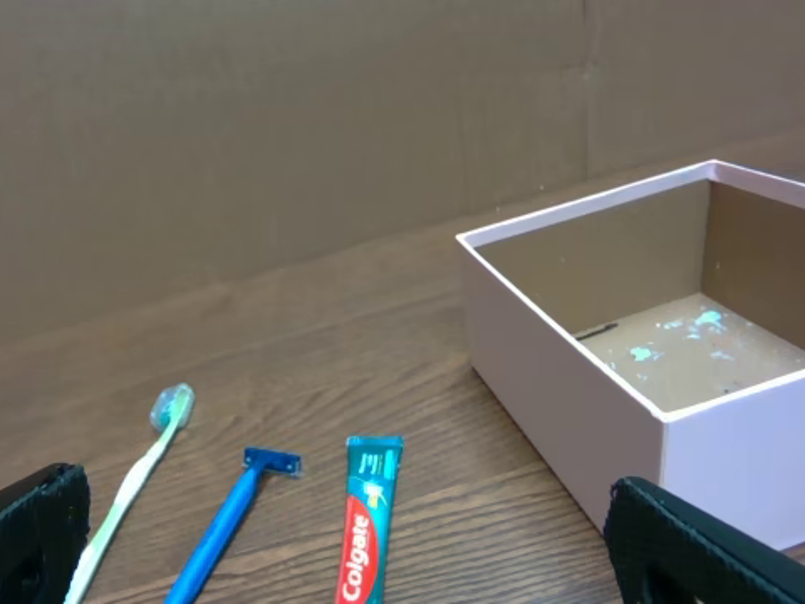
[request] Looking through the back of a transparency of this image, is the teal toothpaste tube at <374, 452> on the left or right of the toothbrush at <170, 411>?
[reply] left
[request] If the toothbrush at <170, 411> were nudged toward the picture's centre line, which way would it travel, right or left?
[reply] right
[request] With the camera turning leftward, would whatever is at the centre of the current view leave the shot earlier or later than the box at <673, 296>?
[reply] later
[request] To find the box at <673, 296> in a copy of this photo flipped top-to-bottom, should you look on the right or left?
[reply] right
